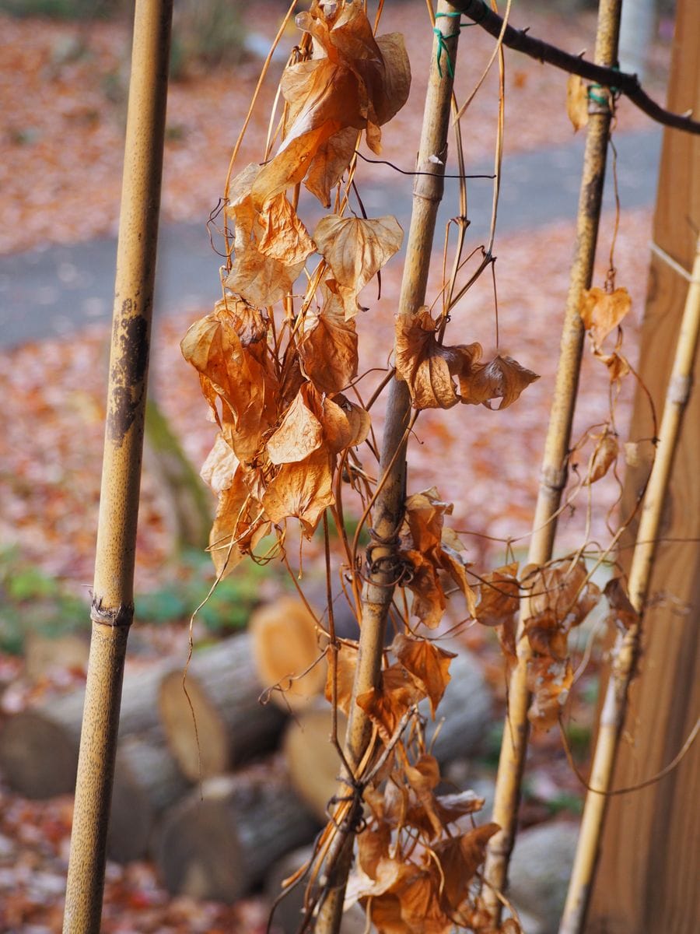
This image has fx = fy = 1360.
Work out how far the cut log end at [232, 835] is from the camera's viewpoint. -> 1.836m
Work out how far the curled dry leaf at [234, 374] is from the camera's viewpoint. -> 0.646m
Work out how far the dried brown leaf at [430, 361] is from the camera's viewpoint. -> 0.655m
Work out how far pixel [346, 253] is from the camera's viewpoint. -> 0.636m
